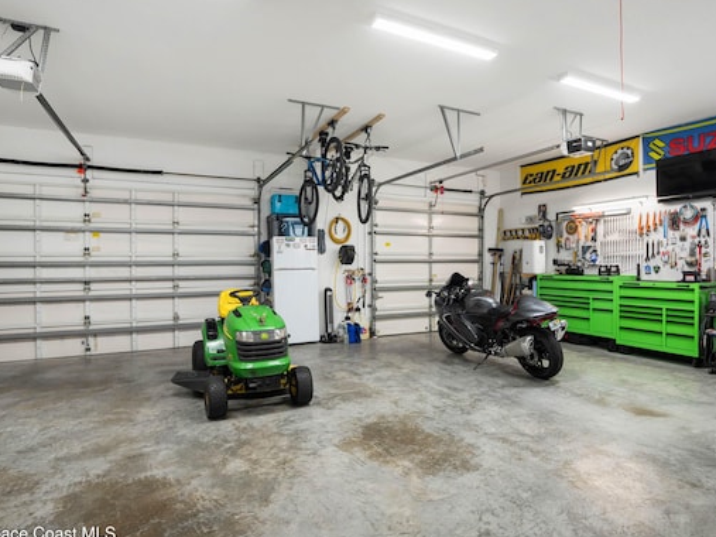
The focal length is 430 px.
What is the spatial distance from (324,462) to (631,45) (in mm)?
4214

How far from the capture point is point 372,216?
7664mm

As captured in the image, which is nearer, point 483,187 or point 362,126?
point 362,126

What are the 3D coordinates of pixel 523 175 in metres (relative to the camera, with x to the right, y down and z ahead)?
(3.27, -1.83, 8.21)

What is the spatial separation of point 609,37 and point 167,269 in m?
6.36

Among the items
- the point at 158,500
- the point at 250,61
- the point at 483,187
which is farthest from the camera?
the point at 483,187

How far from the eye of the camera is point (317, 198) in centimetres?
620

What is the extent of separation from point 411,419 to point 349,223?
4.42 metres

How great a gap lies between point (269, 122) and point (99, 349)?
4.14 m

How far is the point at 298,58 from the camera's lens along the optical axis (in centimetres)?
394

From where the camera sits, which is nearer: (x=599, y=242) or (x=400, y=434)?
(x=400, y=434)

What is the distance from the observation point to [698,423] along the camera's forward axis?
133 inches

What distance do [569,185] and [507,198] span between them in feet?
4.92

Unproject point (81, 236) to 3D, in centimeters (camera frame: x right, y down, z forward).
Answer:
(-402, -47, 637)

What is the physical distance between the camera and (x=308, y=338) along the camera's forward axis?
693 cm

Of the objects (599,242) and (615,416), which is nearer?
(615,416)

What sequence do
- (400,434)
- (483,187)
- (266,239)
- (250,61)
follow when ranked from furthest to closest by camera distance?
(483,187) > (266,239) > (250,61) > (400,434)

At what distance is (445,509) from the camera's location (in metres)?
2.28

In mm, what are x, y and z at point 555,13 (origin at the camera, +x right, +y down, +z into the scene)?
(1497, -1929, 3111)

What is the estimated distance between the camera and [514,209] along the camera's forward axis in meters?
8.42

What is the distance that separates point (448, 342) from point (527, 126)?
326cm

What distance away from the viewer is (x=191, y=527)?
2.18m

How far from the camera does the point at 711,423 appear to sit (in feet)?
11.1
